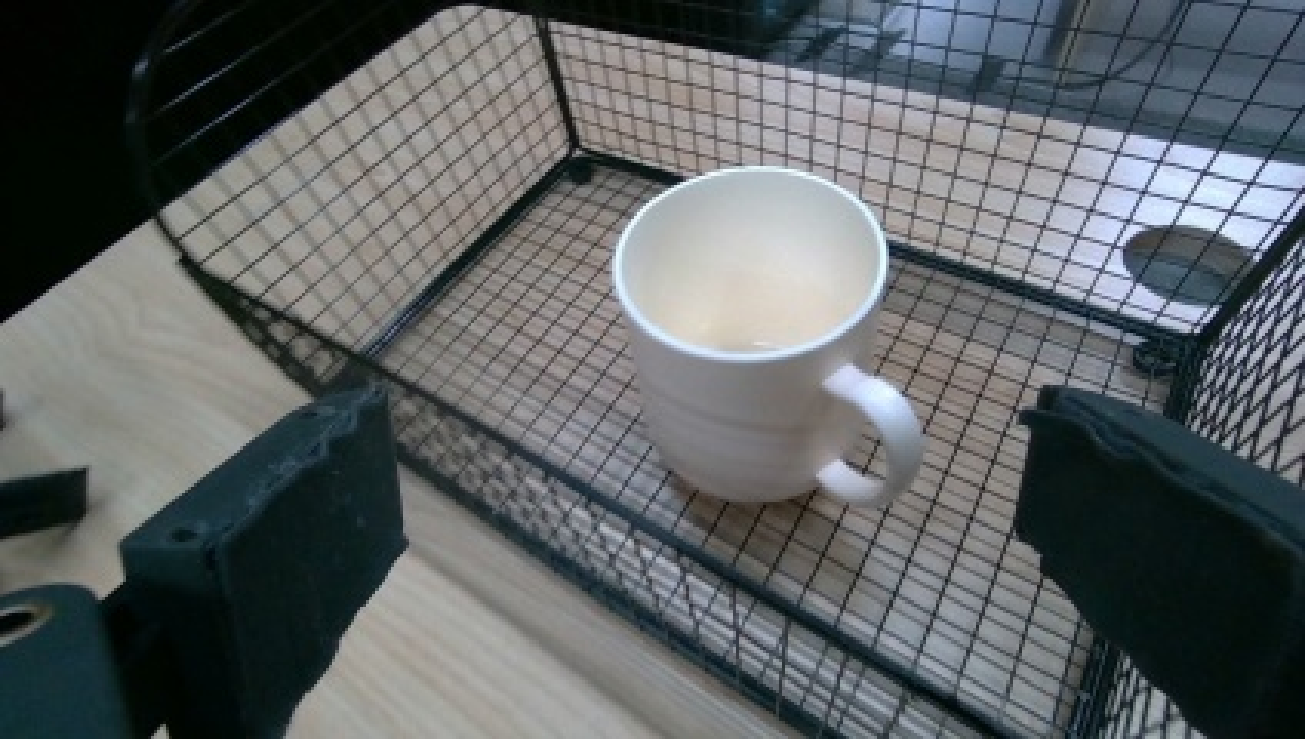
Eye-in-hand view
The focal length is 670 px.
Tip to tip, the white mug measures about 111mm.
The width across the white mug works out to 71mm.
